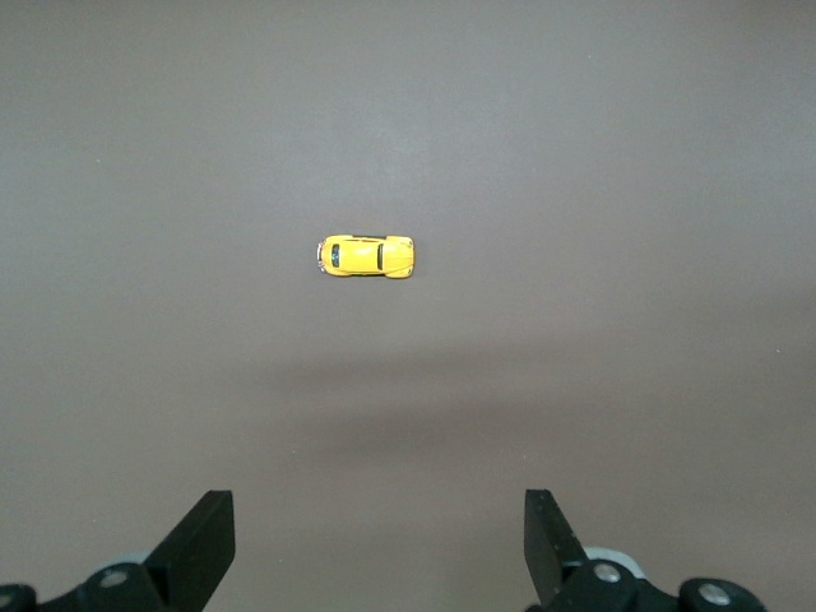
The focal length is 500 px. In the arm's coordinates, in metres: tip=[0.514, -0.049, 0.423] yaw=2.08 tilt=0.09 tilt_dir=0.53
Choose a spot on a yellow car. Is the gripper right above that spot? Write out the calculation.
Yellow car: at (344, 255)
Where the gripper would land: (402, 299)
Error right in the image ≈ -0.063 m
Error up in the image ≈ 0.055 m
Image right, in the arm's axes = (cos(yaw), sin(yaw)) = (cos(2.08), sin(2.08)) = (-0.487, 0.873)
Image up, in the arm's axes = (-sin(yaw), cos(yaw)) = (-0.873, -0.487)
Move = error right × image right + error up × image up = -0.063 × (-0.487, 0.873) + 0.055 × (-0.873, -0.487) = (-0.017, -0.082) m
Target = tip + move = (0.514, -0.049) + (-0.017, -0.082) = (0.497, -0.131) m
Distance to move = √((-0.017)² + (-0.082)²) = 0.084 m
Lined up (within 0.02 m)? 0.084 ≥ 0.02, so no
